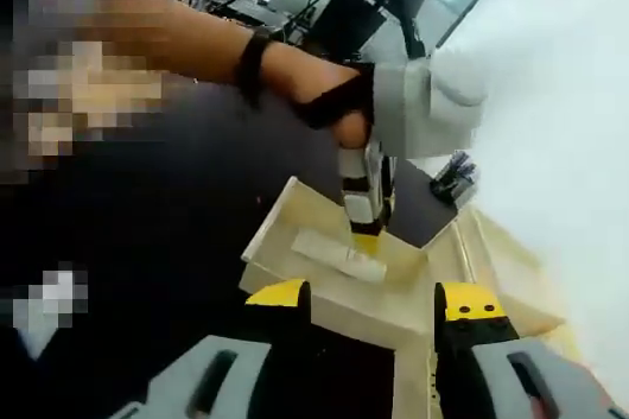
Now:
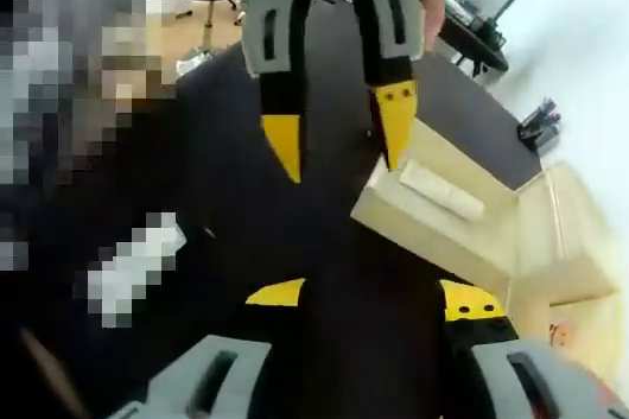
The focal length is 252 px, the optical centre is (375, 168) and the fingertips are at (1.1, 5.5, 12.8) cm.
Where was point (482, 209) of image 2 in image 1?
[385, 271]
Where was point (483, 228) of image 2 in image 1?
[389, 290]
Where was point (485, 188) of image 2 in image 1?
[386, 248]
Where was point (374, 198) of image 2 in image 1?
[254, 268]
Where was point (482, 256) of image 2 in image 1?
[388, 320]
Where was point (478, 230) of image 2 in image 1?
[384, 293]
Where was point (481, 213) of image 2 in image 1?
[384, 274]
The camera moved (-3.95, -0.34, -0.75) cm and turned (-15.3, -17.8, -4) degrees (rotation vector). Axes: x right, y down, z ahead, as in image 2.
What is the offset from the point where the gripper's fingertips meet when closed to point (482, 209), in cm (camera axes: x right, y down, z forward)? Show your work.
In image 1: (385, 271)
Lens distortion: too large to triangulate
Depth ≈ 29.9 cm
Right of the camera ≈ 13.7 cm
Down from the camera ≈ 5.3 cm
Offset = (right, down, depth) − fingertips = (13.7, 5.3, 29.9) − (1.1, 5.5, 12.8) = (12.6, -0.2, 17.1) cm
Between the fingers? no
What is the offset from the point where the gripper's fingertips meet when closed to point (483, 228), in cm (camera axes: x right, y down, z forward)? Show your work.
In image 1: (389, 290)
Lens distortion: too large to triangulate
Depth ≈ 31.3 cm
Right of the camera ≈ 14.7 cm
Down from the camera ≈ 8.2 cm
Offset = (right, down, depth) − fingertips = (14.7, 8.2, 31.3) − (1.1, 5.5, 12.8) = (13.6, 2.7, 18.5) cm
Between the fingers? no
